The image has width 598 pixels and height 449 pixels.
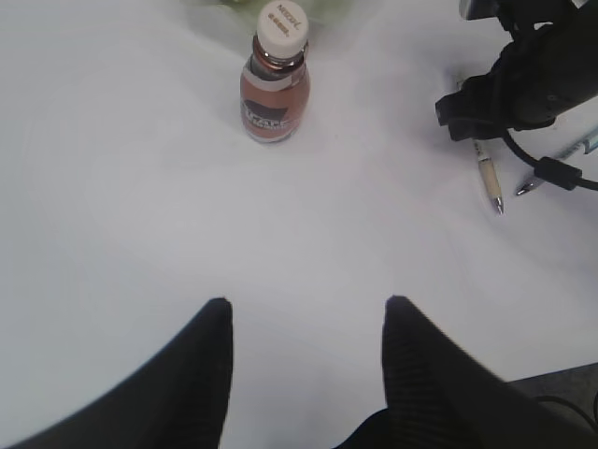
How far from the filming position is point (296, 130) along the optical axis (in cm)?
44.7

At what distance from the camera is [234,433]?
40.0cm

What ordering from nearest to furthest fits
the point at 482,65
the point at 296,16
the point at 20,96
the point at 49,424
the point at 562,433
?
1. the point at 562,433
2. the point at 296,16
3. the point at 49,424
4. the point at 20,96
5. the point at 482,65

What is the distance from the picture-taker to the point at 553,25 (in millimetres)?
310

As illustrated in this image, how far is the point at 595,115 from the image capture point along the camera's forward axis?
483 mm

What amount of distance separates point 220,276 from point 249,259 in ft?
0.10

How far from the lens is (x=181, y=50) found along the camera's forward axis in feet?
1.46

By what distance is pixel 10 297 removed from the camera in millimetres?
397

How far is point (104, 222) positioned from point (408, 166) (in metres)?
0.29

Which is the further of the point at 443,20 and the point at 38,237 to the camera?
the point at 443,20

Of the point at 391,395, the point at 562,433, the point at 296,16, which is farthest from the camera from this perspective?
the point at 296,16

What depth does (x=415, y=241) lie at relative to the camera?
0.44m

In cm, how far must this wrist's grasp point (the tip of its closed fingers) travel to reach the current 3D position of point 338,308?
31.3

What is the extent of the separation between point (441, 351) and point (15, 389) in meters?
0.42

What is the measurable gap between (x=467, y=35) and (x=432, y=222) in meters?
0.20

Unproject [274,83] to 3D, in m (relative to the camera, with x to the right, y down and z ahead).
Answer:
(-0.018, -0.090, 0.329)

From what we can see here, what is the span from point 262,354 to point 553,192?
0.33 m

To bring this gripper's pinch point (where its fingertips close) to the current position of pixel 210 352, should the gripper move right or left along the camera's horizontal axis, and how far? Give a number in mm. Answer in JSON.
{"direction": "left", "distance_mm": 21}

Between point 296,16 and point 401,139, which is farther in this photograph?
point 401,139

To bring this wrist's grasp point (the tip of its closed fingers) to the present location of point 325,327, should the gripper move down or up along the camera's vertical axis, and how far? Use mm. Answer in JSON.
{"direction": "down", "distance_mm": 76}

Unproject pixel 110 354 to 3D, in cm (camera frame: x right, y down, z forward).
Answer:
(-16.3, 12.5, 39.9)

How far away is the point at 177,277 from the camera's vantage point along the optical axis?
1.359 ft

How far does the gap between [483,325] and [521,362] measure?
0.05 metres

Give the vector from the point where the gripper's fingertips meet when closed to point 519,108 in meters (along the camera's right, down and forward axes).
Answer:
(0.164, -0.108, 0.229)

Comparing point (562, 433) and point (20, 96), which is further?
point (20, 96)

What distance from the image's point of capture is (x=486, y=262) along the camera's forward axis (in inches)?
17.61

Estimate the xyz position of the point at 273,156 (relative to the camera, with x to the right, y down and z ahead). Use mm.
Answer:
(-25, -51, 440)
